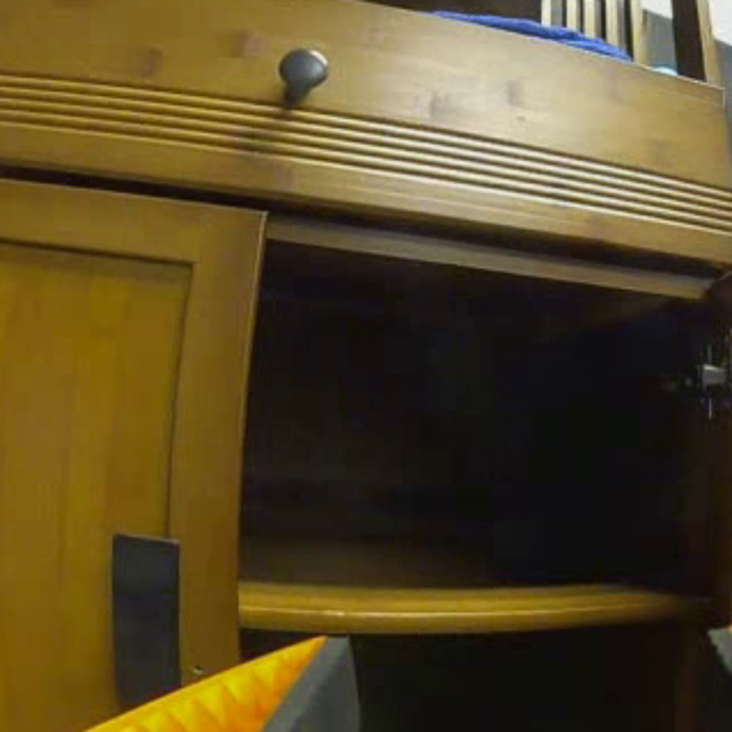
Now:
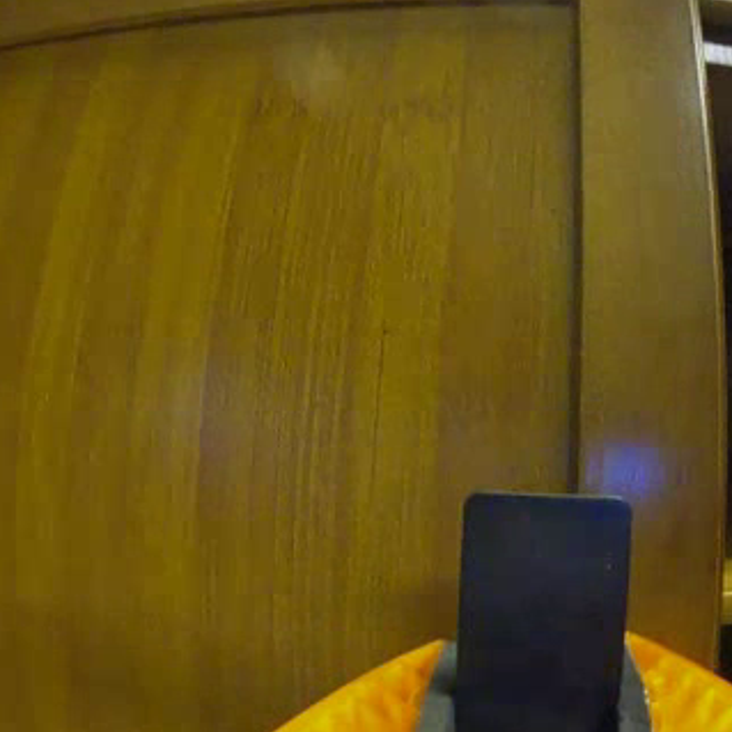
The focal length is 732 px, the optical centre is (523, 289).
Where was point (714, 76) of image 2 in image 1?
[318, 250]
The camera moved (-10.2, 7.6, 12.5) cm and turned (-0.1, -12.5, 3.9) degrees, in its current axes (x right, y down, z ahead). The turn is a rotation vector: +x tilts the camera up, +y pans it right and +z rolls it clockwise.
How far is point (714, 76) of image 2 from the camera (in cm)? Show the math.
Match in image 1: (318, 250)
Lens distortion: too large to triangulate
Depth ≈ 27.4 cm
